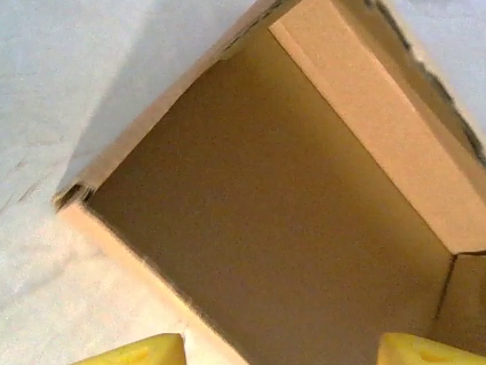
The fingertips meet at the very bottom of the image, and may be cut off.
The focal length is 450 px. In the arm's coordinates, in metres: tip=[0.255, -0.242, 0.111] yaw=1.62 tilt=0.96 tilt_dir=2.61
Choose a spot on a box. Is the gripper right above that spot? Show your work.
Box: at (313, 195)
Spot straight below the gripper: (125, 344)
Offset right in the picture ≈ 0.087 m
Offset up in the picture ≈ 0.069 m
Picture right, in the arm's axes = (cos(yaw), sin(yaw)) = (cos(1.62), sin(1.62)) = (-0.049, 0.999)
Picture up, in the arm's axes = (-sin(yaw), cos(yaw)) = (-0.999, -0.049)
Move = offset right × picture right + offset up × picture up = 0.087 × (-0.049, 0.999) + 0.069 × (-0.999, -0.049) = (-0.073, 0.084) m
Target = tip + move = (0.255, -0.242) + (-0.073, 0.084) = (0.182, -0.158) m
Length of the move = √((-0.073)² + 0.084²) = 0.111 m
Lined up (within 0.02 m)? 0.111 ≥ 0.02, so no
